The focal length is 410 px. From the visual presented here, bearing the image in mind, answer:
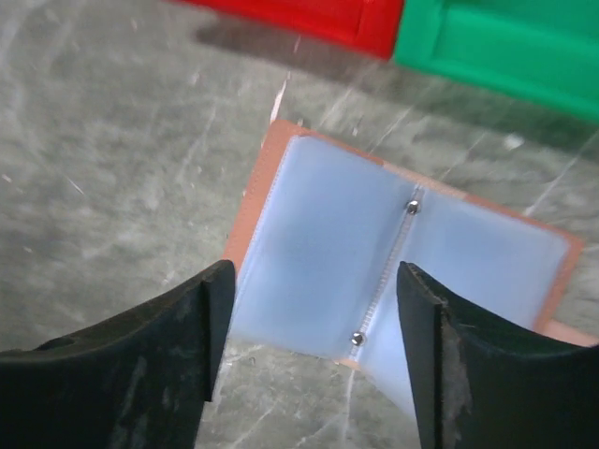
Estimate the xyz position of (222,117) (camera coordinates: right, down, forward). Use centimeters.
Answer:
(-4.1, -5.7, 22.0)

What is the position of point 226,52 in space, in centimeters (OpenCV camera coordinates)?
(-3.9, -9.1, 21.7)

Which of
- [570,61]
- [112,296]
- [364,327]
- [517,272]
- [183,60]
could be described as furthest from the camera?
[112,296]

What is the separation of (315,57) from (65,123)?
151mm

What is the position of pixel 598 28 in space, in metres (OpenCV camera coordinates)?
(0.136, -0.089, 0.172)

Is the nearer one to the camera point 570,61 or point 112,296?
point 570,61

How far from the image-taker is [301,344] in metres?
0.210

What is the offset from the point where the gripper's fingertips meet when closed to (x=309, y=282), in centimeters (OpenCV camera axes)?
(-0.1, 1.1, 5.2)

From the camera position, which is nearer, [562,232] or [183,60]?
[562,232]

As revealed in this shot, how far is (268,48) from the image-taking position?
212mm

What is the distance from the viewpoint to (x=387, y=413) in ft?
0.686

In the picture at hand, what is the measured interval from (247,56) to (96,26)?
3.61 inches

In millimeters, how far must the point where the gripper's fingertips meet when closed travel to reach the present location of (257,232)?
68

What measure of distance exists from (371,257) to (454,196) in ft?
0.163

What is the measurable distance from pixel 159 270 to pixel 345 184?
0.119 m

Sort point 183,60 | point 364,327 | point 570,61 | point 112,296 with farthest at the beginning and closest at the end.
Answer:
point 112,296 > point 183,60 > point 364,327 > point 570,61

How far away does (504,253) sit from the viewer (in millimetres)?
178

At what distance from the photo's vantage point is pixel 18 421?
0.182ft

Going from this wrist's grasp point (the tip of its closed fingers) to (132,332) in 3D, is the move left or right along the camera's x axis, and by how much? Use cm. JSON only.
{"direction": "left", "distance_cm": 4.0}

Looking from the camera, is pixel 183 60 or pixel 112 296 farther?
pixel 112 296

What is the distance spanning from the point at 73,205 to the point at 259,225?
0.387 ft

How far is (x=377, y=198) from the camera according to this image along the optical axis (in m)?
0.190

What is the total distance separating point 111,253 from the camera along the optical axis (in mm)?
242

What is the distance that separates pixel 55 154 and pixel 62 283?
0.250ft

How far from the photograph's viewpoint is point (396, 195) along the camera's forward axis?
0.190 meters

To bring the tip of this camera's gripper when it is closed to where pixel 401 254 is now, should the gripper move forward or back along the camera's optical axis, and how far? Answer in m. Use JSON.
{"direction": "forward", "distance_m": 0.046}

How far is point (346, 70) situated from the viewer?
203mm
